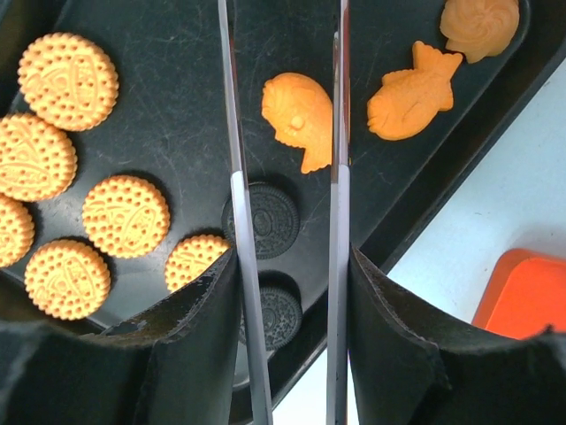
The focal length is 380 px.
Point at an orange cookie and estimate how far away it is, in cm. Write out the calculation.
Location: (66, 68)
Edge pixels: (47, 120), (89, 41)
Span in the image = sqrt((89 - 47)^2 + (120 - 41)^2) = 89 px
Real span ≈ 4.7 cm
Distance from the camera = focal length * real span / span in the image = 380 * 4.7 / 89 = 20.1 cm
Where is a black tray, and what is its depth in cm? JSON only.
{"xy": [160, 139], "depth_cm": 21.8}
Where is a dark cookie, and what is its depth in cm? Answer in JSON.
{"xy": [279, 305], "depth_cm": 23.6}
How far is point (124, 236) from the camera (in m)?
0.220
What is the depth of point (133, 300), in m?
0.241
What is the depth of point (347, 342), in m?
0.126
